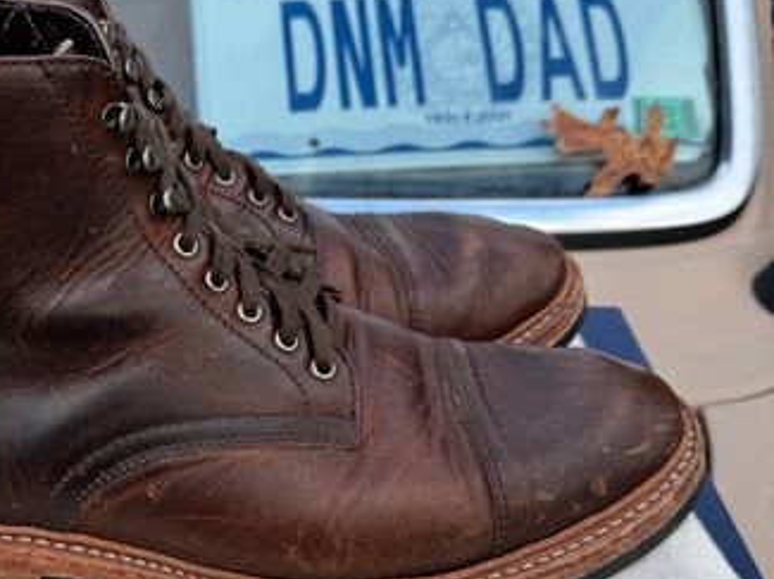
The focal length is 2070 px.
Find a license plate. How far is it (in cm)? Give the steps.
Position in the image: (444, 48)
Endpoints: (196, 58), (706, 39)
Apparent span = sqrt((706 - 196)^2 + (58 - 39)^2) = 510 px
Real span ≈ 27.4 cm
Distance = focal length * real span / apparent span = 2070 * 27.4 / 510 = 111.2 cm
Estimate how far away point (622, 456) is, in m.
0.78
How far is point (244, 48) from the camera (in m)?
1.11
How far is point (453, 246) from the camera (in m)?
0.95
